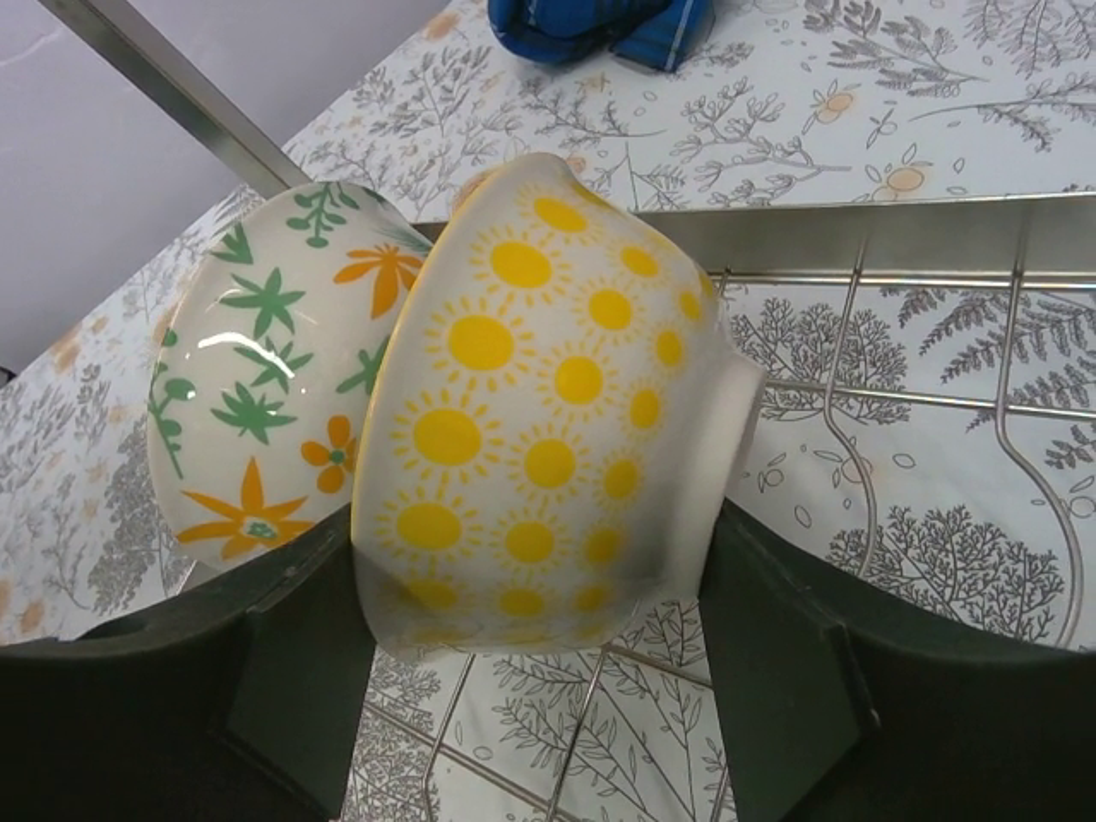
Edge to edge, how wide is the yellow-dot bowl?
6.3 centimetres
